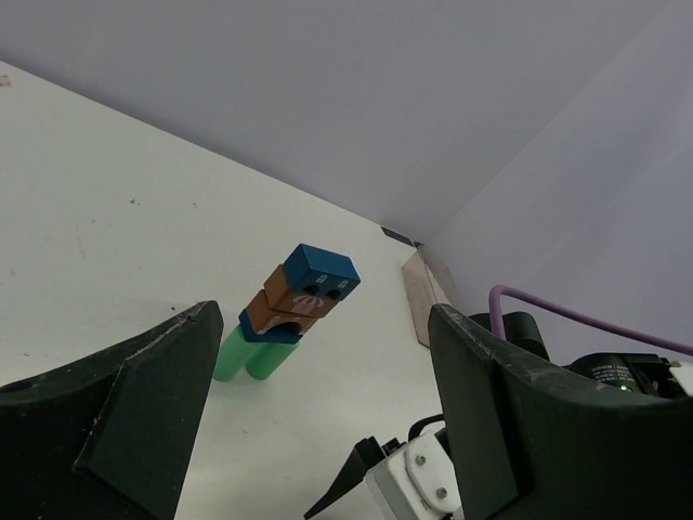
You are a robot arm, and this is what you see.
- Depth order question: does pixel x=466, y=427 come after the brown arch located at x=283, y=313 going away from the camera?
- no
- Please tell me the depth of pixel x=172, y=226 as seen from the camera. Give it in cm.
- 52.8 cm, roughly.
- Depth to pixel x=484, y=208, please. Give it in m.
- 1.011 m from the camera.
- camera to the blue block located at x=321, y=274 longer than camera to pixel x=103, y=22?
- no
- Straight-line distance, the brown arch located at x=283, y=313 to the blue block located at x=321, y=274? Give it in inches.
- Roughly 2.2 in in a straight line.
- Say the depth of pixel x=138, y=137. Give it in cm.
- 61.5 cm, roughly.
